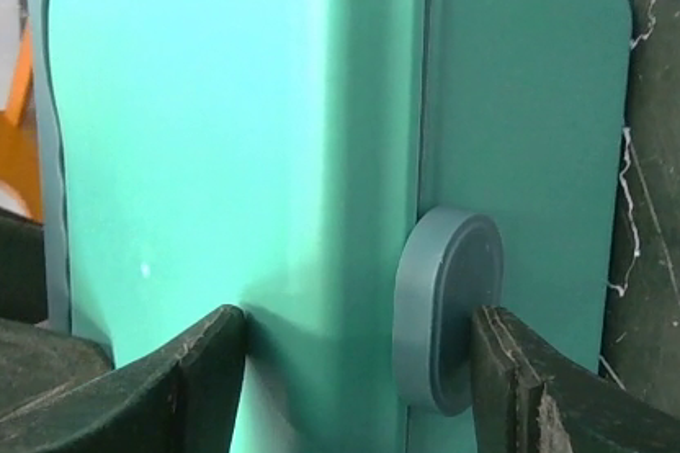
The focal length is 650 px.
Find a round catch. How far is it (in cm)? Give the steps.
Position in the image: (445, 308)
Endpoints: (421, 405), (465, 211)
Apparent size = √((465 − 421)² + (405 − 211)²) = 199 px
Actual size ≈ 4.3 cm
Depth = focal length × actual size / apparent size = 650 × 4.3 / 199 = 14.0 cm
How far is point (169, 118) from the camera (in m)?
0.16
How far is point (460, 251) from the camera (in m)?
0.14
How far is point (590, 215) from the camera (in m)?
0.22
